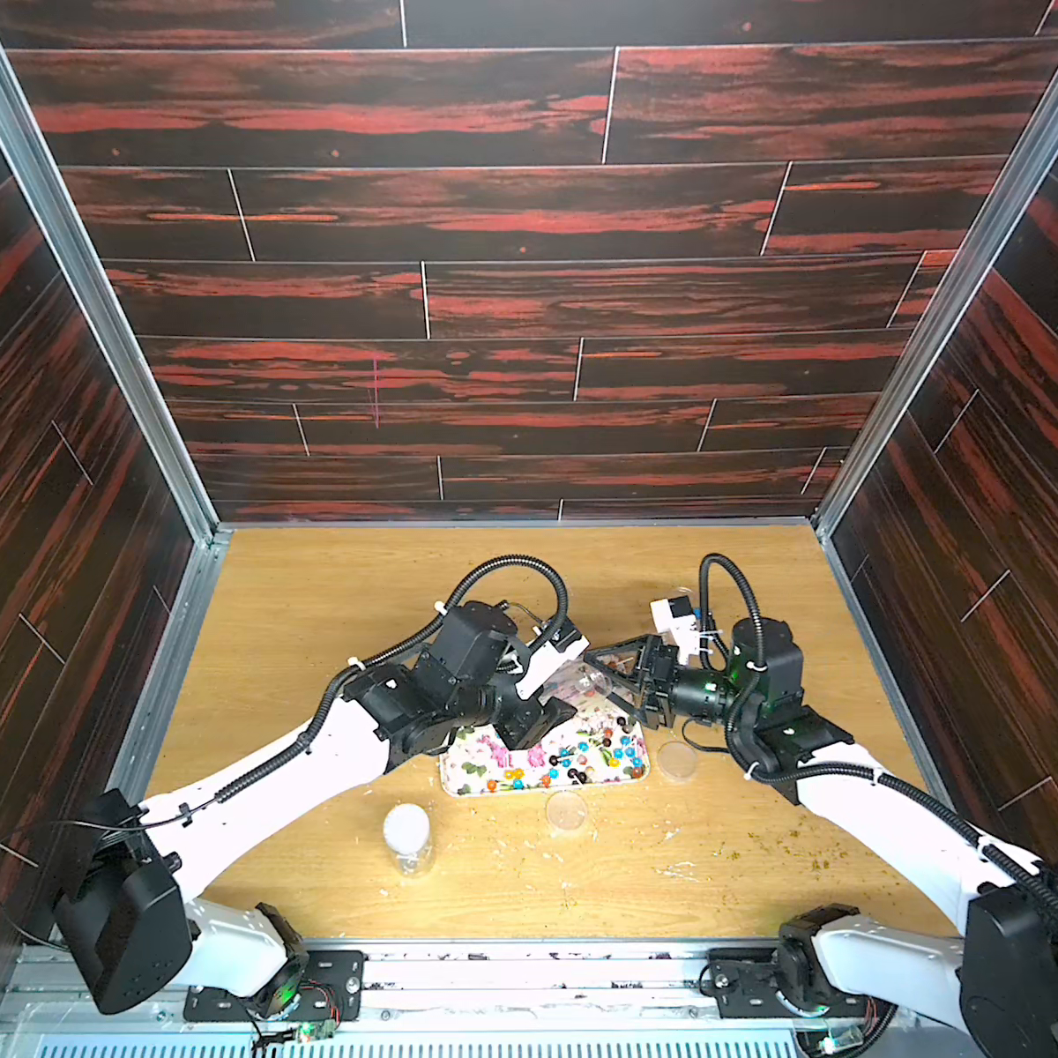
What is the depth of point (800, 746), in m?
0.60
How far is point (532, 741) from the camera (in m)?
0.68
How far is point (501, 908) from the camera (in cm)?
81.1
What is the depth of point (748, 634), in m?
0.65
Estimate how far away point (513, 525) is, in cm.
122.1
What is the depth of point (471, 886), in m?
0.83
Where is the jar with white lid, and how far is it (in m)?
(406, 826), 0.762 m
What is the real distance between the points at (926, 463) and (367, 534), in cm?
92.0
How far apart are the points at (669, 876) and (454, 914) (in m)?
0.28
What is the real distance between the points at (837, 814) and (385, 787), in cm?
56.8
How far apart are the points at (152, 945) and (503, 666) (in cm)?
39.3
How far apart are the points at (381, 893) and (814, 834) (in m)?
0.58
